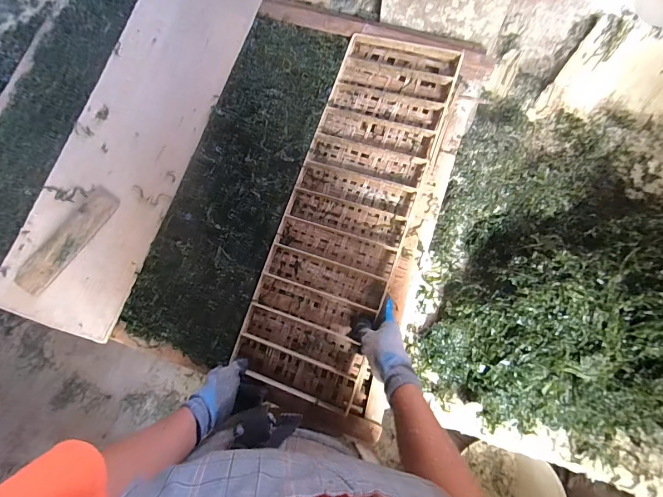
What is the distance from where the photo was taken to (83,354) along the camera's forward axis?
1274 millimetres

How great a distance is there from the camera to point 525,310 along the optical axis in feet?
1.958

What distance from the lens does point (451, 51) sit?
0.667 m

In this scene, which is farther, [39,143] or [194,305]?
[39,143]

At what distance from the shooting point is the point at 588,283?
593 mm

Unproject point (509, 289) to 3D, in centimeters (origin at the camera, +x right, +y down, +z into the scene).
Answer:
(32.8, 7.7, 61.6)

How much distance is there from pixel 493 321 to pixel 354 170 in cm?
39.2

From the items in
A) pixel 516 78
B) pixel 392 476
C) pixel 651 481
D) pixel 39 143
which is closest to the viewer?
pixel 392 476

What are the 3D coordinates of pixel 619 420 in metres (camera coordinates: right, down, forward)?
(0.522, 0.311, 0.605)

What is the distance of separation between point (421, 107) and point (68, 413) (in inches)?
59.84

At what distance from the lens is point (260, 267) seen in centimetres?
64.1

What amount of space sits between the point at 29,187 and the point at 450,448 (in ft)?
2.897

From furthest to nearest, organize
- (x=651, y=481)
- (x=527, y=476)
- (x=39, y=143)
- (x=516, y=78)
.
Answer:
(x=527, y=476) → (x=516, y=78) → (x=39, y=143) → (x=651, y=481)

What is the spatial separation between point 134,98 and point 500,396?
0.921 metres

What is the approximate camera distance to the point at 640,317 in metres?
0.578

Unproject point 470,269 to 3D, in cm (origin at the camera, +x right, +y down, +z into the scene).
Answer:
(29.6, 4.6, 71.0)

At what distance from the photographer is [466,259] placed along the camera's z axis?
73.3cm

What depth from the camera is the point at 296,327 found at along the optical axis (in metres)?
0.635

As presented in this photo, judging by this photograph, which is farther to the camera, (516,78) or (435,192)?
(516,78)

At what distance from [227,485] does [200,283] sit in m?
0.460

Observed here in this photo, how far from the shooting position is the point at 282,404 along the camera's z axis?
595mm

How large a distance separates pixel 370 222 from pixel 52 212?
61.7 cm

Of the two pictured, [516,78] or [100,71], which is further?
[516,78]
